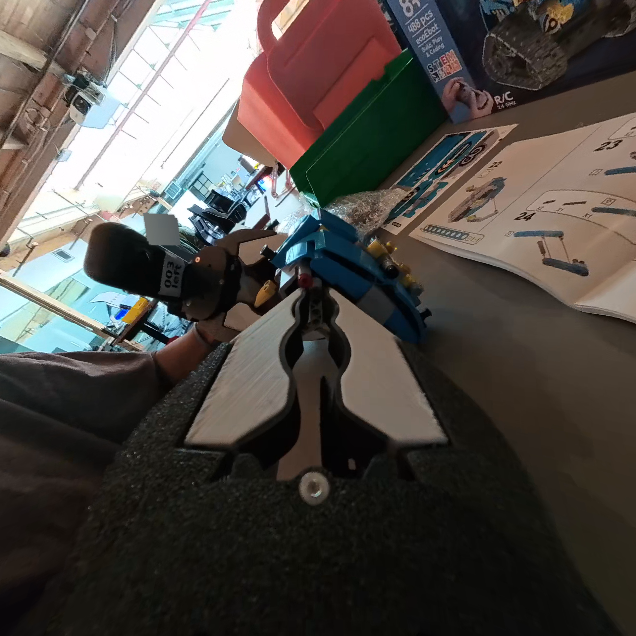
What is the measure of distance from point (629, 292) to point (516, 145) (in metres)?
0.212

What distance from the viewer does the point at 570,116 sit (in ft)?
0.795

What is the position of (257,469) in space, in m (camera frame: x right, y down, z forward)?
(-0.013, 0.033, 0.058)

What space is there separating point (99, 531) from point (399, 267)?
167mm

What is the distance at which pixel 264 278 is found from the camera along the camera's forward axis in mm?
250

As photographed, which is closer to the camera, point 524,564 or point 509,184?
point 524,564

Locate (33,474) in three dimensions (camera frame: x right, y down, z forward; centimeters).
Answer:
(-30.2, 16.6, 28.3)

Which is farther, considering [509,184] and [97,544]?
[509,184]

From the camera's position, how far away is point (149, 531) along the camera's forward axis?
0.046m

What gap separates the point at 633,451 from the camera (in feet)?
0.347

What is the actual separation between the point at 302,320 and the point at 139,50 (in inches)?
259.93

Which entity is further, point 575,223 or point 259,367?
point 575,223

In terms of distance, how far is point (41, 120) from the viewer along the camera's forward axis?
3848 mm

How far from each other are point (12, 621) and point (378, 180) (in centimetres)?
64.1

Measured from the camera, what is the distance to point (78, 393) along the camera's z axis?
1.168 feet

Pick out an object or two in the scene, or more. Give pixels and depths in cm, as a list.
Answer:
- instruction booklet [550,213]: 17.6 cm

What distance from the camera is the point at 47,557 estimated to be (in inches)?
10.00

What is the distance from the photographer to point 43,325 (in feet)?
15.753
